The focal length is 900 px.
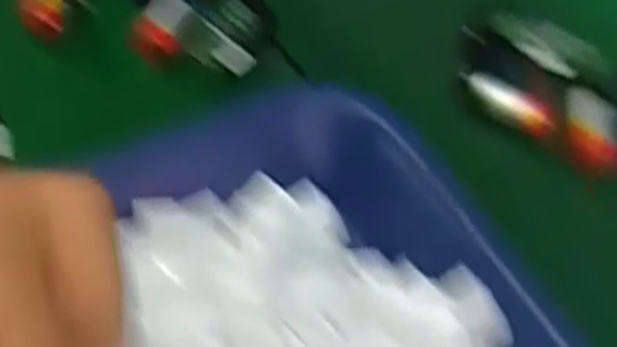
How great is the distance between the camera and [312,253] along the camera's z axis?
0.325 m

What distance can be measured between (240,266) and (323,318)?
3.3 centimetres

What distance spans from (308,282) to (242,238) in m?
0.028

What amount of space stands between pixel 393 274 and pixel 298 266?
0.033 meters

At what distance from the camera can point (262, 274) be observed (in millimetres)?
313

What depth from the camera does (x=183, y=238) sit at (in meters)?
0.316

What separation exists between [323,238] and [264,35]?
94mm

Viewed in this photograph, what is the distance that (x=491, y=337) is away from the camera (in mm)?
305

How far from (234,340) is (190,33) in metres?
0.134

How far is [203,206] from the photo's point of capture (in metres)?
0.322

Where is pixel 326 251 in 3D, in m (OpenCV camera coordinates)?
(0.006, 0.027, 0.327)

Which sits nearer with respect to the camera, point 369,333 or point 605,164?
point 369,333

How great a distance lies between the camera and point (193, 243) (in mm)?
316

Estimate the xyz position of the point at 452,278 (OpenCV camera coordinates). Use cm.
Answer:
(4.8, 3.5, 31.2)

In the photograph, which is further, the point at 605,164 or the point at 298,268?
the point at 605,164

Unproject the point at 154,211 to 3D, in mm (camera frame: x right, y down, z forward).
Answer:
(-55, 13, 319)

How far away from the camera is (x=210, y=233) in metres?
0.317

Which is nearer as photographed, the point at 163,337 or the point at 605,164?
the point at 163,337

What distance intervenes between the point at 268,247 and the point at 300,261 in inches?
0.49

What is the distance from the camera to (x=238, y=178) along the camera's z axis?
33.9 cm

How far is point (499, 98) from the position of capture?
36.6cm
